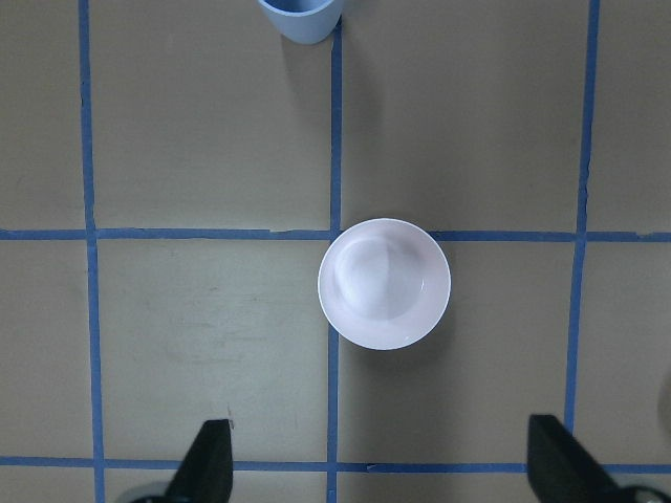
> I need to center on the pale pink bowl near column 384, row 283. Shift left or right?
right
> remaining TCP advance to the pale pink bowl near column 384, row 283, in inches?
12.5
